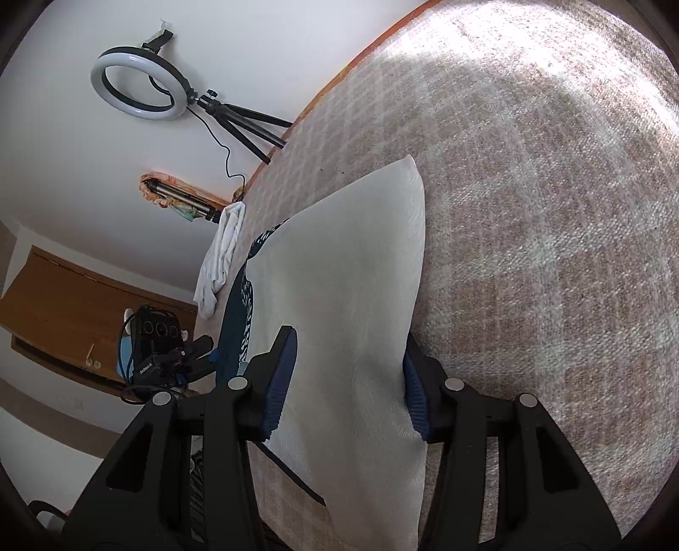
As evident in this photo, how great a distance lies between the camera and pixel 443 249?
11.4cm

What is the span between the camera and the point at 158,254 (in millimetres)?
1205

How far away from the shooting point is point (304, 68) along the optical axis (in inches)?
14.40

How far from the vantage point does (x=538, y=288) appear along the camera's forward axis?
2.93 inches

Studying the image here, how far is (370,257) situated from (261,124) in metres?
0.48

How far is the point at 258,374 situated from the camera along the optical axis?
83 mm

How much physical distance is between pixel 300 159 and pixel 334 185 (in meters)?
0.14

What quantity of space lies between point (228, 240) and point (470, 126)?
48.8 cm

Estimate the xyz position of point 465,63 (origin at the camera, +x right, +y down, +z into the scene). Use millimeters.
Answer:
(89, -145, 125)

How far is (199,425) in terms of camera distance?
2.41 inches

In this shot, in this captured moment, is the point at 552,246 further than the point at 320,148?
No

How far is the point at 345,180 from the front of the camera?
0.21 meters

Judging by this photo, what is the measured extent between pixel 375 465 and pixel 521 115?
7.34 inches

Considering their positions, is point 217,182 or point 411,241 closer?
point 411,241

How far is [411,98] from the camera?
0.17 metres

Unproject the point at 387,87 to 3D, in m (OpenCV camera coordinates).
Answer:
(0.045, -0.173, 0.202)

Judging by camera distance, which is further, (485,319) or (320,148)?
(320,148)
